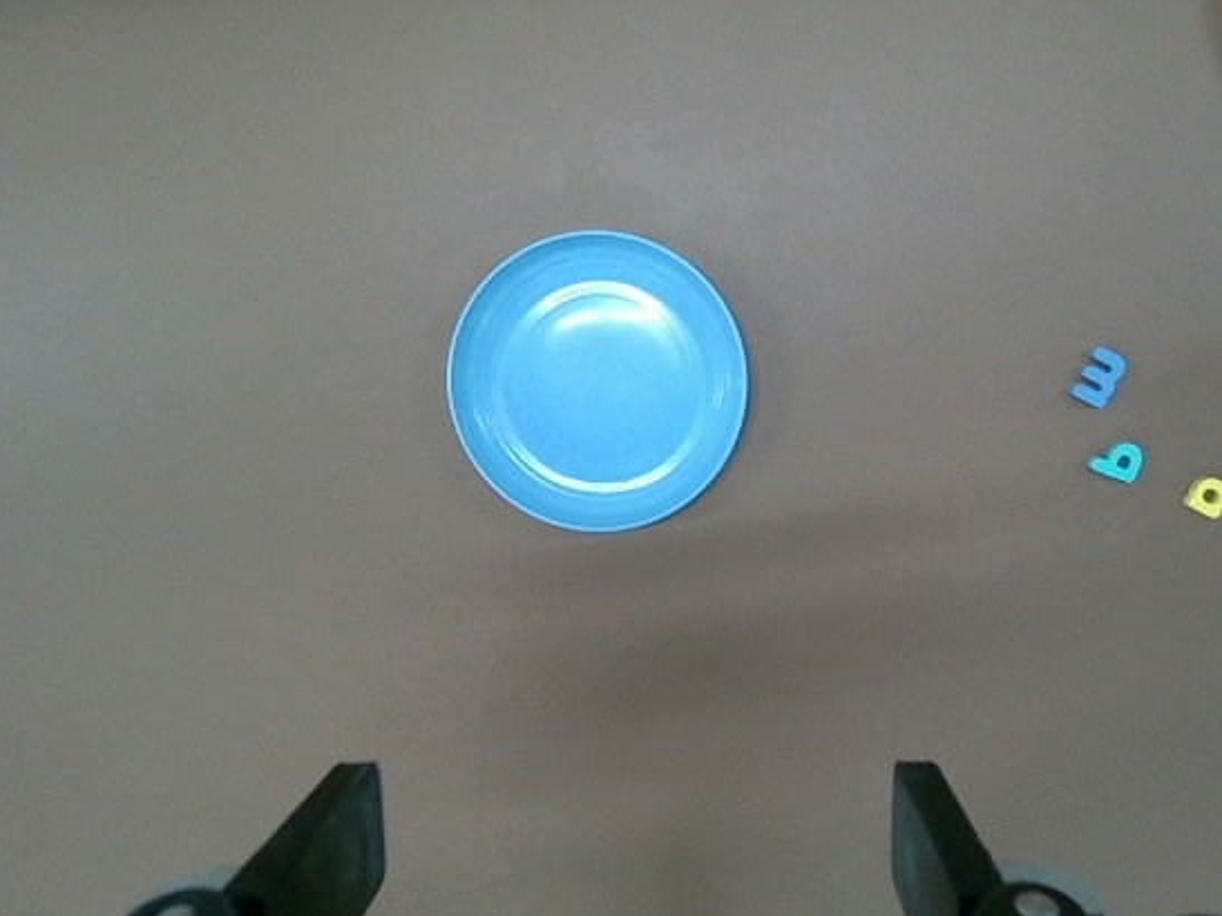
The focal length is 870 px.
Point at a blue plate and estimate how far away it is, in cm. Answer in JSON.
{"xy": [595, 383], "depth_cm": 58.7}
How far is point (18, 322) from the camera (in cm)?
59.5
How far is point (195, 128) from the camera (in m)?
0.574
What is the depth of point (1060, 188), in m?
0.564
